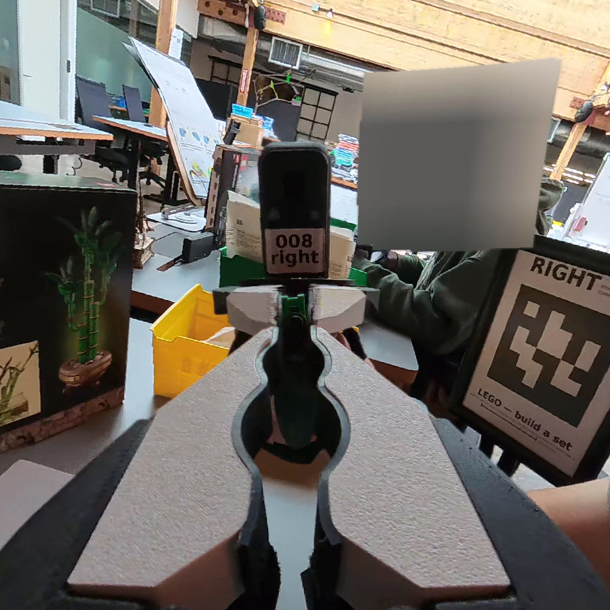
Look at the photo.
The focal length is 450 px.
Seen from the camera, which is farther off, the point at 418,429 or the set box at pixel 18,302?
the set box at pixel 18,302
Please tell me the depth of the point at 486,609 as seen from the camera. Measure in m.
0.056 meters
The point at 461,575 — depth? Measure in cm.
6.0 centimeters
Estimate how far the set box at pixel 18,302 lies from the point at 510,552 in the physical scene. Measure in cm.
45.5 centimeters
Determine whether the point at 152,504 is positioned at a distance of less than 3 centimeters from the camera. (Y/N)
N
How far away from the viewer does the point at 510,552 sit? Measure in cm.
6.3 centimeters
